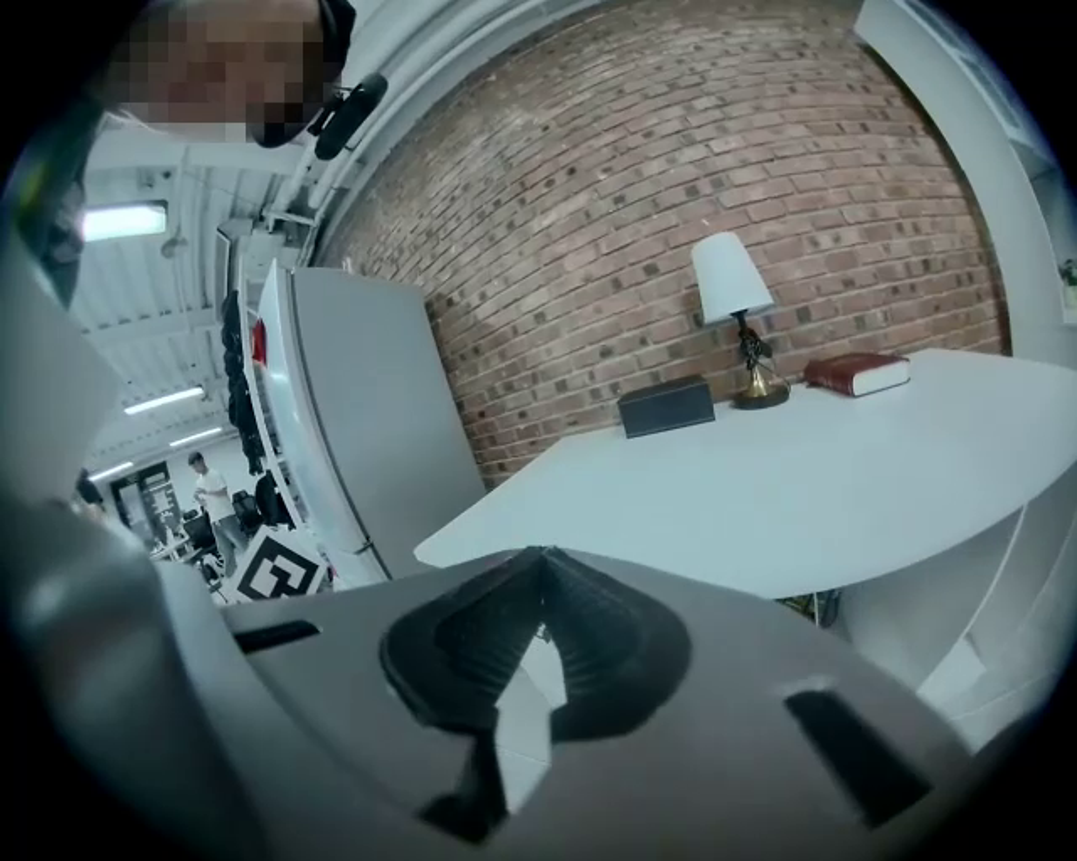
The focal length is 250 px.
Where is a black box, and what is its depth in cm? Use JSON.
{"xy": [675, 404], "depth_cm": 50.9}
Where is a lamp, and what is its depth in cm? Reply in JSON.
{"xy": [734, 291], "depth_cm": 40.2}
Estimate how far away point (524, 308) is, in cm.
79.9
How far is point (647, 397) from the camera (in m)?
0.533
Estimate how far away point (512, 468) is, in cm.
100.0
